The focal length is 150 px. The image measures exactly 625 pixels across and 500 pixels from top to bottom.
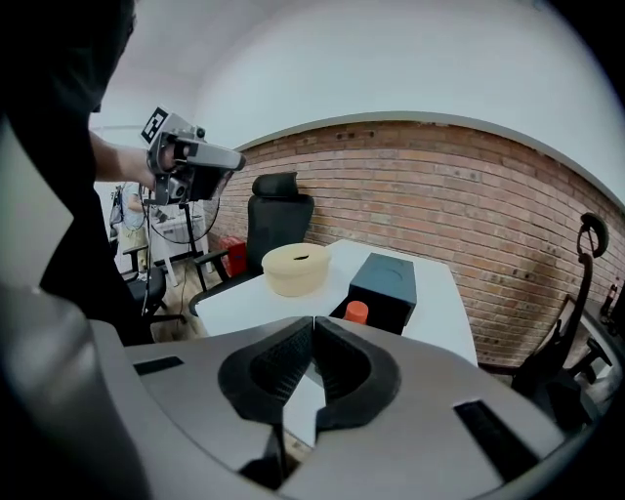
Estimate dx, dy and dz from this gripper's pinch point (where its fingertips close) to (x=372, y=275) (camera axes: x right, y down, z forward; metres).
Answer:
(0.162, 0.018, 0.257)

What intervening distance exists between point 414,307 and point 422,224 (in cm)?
58.5

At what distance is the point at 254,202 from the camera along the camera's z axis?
1.034 metres

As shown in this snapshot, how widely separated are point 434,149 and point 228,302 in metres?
1.044

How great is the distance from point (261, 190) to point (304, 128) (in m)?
0.502

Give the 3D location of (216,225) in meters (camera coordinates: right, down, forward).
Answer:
(-1.453, -0.350, 1.995)

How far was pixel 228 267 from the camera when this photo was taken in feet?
4.958

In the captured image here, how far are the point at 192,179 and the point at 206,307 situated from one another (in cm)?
29.5

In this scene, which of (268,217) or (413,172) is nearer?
(413,172)

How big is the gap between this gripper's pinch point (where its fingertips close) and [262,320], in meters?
0.243

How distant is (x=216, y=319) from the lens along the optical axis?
0.281 m

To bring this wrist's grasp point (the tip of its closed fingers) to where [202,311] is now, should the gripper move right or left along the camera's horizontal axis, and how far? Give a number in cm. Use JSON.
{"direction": "left", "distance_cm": 26.1}

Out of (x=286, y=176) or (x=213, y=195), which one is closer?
(x=213, y=195)

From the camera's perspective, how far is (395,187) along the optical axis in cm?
68.7

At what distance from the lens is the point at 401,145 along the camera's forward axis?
60.7cm

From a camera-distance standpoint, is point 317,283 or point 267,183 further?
point 267,183

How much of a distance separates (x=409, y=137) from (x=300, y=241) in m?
0.864

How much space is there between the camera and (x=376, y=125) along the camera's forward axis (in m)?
0.638

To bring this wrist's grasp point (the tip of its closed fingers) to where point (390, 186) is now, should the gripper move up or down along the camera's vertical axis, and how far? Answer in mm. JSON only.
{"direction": "up", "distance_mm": 384}

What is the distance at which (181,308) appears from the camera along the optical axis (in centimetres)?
117.9

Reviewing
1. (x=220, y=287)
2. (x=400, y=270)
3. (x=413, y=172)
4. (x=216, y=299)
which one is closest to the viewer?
(x=216, y=299)

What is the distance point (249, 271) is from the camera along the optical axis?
3.537 feet

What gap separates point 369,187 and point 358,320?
2.512 feet

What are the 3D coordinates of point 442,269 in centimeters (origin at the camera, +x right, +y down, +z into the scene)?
(60.2, 9.6, 55.1)

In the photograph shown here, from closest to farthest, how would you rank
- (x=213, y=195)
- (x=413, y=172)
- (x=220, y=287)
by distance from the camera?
(x=213, y=195), (x=413, y=172), (x=220, y=287)

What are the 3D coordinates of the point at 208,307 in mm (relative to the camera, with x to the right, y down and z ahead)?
(-260, 147, 311)

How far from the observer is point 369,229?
2.689 feet
